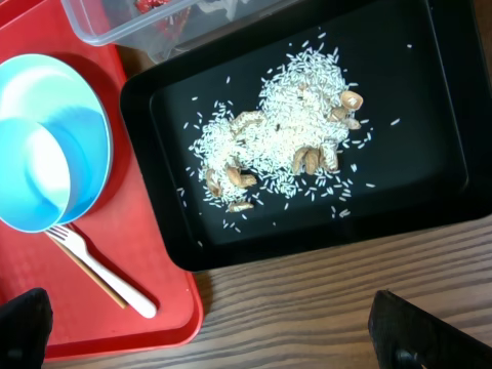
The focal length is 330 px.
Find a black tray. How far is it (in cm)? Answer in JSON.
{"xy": [433, 159], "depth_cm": 26.8}
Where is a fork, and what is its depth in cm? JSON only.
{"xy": [129, 292], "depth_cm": 37.2}
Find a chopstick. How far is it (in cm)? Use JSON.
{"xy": [95, 278], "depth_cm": 38.5}
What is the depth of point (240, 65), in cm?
29.8
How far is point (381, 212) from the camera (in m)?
0.285
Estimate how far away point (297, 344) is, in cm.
33.3
